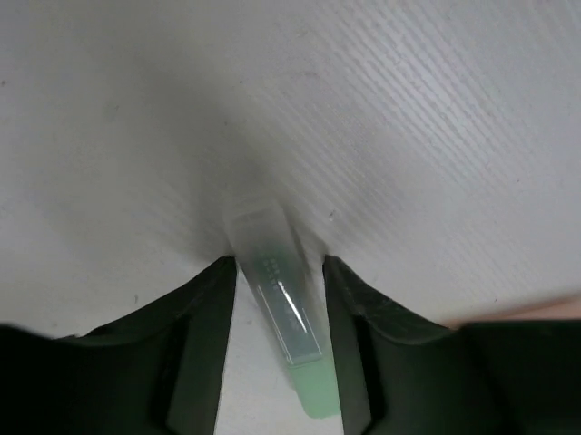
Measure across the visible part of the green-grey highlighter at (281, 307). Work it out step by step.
Actual size ≈ 2.5 cm
Endpoints: (263, 315), (314, 295)
Size in pixels = sqrt((314 - 263)^2 + (315 - 295)^2) = 55 px
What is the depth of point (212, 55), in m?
0.11
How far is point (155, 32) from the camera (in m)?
0.11
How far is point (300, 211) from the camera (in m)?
0.14
